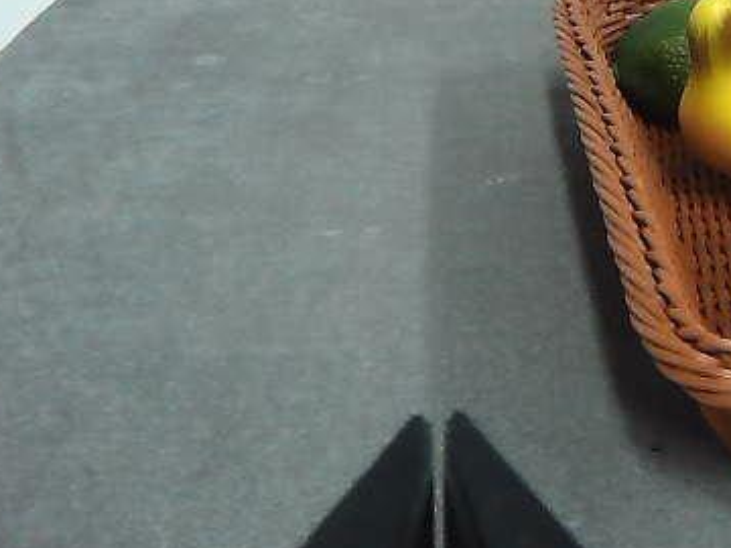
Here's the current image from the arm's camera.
**Which one is closer up, the surface at (577, 325) or the surface at (415, 518)?
[1] the surface at (415, 518)
[2] the surface at (577, 325)**
1

**In the actual world, the surface at (593, 439) is how far from the surface at (63, 264)?
[1] 0.14 m
[2] 0.35 m
[3] 0.08 m
[4] 0.22 m**
4

**The surface at (110, 128) vs the surface at (63, 264), which is nearer the lens?
[1] the surface at (63, 264)
[2] the surface at (110, 128)**
1

